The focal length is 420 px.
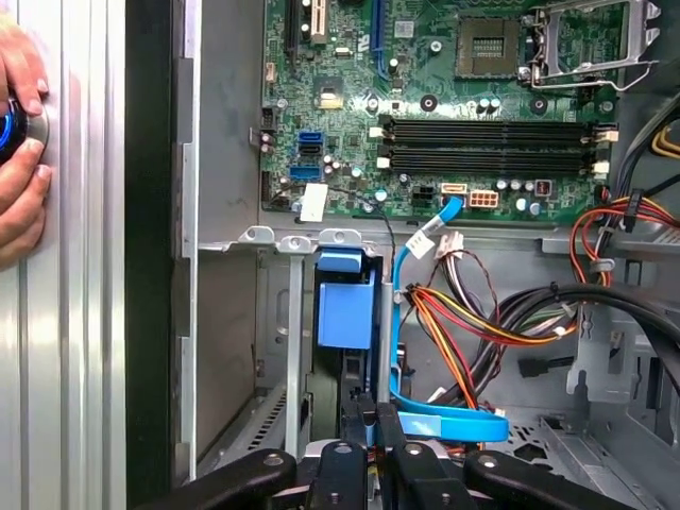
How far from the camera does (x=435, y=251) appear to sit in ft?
1.018

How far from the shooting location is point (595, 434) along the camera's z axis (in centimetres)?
29.1

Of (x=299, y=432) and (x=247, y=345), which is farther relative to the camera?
(x=247, y=345)

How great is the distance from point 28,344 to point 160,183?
1.011ft

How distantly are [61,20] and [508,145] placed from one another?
36.6 cm

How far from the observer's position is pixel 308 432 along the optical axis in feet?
0.598

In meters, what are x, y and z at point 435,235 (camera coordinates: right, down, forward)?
(0.070, -0.018, 0.310)

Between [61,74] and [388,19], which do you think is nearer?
[388,19]

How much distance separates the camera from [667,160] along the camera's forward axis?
289mm

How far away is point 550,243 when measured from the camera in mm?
296

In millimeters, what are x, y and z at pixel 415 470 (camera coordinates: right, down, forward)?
(18, 51, 102)

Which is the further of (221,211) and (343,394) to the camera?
(221,211)

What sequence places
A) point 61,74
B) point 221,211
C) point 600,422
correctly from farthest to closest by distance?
1. point 61,74
2. point 600,422
3. point 221,211

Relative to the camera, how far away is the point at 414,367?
0.324 m

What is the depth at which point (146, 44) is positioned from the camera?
0.509 ft

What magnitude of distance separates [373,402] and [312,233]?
166mm

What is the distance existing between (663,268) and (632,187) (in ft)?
0.299

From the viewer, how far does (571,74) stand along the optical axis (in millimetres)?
273

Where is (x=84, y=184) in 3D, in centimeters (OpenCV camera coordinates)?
(-21.4, -6.4, 34.9)

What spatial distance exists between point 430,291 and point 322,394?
11.5 cm

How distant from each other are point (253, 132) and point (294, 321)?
0.172 metres

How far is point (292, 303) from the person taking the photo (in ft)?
0.576

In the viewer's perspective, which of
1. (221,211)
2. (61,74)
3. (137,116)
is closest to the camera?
(137,116)
